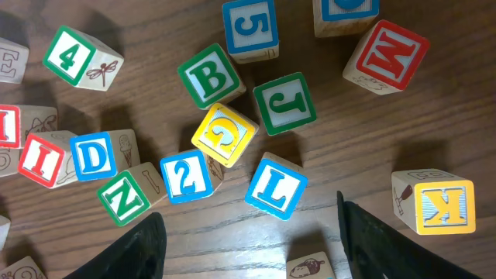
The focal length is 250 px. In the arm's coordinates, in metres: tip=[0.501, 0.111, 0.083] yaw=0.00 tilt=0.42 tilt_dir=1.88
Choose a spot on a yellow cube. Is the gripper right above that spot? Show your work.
Yellow cube: pixel (226, 132)
Going straight down, the gripper lands at: (258, 193)
Offset right in the picture ≈ -0.020 m
Offset up in the picture ≈ 0.037 m
Picture right, in the arm's axes = (cos(yaw), sin(yaw)) = (cos(0.00), sin(0.00)) = (1.000, 0.000)
Picture up, in the arm's axes = (-sin(yaw), cos(yaw)) = (0.000, 1.000)
Move = offset right × picture right + offset up × picture up = -0.020 × (1.000, 0.000) + 0.037 × (0.000, 1.000) = (-0.020, 0.037) m
Target = tip + move = (0.501, 0.111) + (-0.020, 0.037) = (0.481, 0.148) m
Length of the move = √((-0.020)² + 0.037²) = 0.042 m
Lined up (within 0.02 m)? 0.042 ≥ 0.02, so no
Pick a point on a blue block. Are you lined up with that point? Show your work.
Blue block: pixel (183, 167)
Going straight down, the gripper lands at: (258, 193)
Offset right in the picture ≈ -0.047 m
Offset up in the picture ≈ 0.015 m
Picture right, in the arm's axes = (cos(yaw), sin(yaw)) = (cos(0.00), sin(0.00)) = (1.000, 0.000)
Picture up, in the arm's axes = (-sin(yaw), cos(yaw)) = (0.000, 1.000)
Move = offset right × picture right + offset up × picture up = -0.047 × (1.000, 0.000) + 0.015 × (0.000, 1.000) = (-0.047, 0.015) m
Target = tip + move = (0.501, 0.111) + (-0.047, 0.015) = (0.454, 0.126) m
Length of the move = √((-0.047)² + 0.015²) = 0.049 m
Lined up (within 0.02 m)? 0.049 ≥ 0.02, so no
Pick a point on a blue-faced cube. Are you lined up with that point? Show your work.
Blue-faced cube: pixel (250, 24)
Going straight down, the gripper lands at: (258, 193)
Offset right in the picture ≈ -0.005 m
Offset up in the picture ≈ 0.100 m
Picture right, in the arm's axes = (cos(yaw), sin(yaw)) = (cos(0.00), sin(0.00)) = (1.000, 0.000)
Picture up, in the arm's axes = (-sin(yaw), cos(yaw)) = (0.000, 1.000)
Move = offset right × picture right + offset up × picture up = -0.005 × (1.000, 0.000) + 0.100 × (0.000, 1.000) = (-0.005, 0.100) m
Target = tip + move = (0.501, 0.111) + (-0.005, 0.100) = (0.496, 0.211) m
Length of the move = √((-0.005)² + 0.100²) = 0.100 m
Lined up (within 0.02 m)? 0.100 ≥ 0.02, so no
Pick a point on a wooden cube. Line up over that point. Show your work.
Wooden cube: pixel (432, 194)
Going straight down, the gripper lands at: (258, 193)
Offset right in the picture ≈ 0.097 m
Offset up in the picture ≈ 0.004 m
Picture right, in the arm's axes = (cos(yaw), sin(yaw)) = (cos(0.00), sin(0.00)) = (1.000, 0.000)
Picture up, in the arm's axes = (-sin(yaw), cos(yaw)) = (0.000, 1.000)
Move = offset right × picture right + offset up × picture up = 0.097 × (1.000, 0.000) + 0.004 × (0.000, 1.000) = (0.097, 0.004) m
Target = tip + move = (0.501, 0.111) + (0.097, 0.004) = (0.598, 0.115) m
Length of the move = √(0.097² + 0.004²) = 0.097 m
Lined up before the move (within 0.02 m)? 0.097 ≥ 0.02, so no
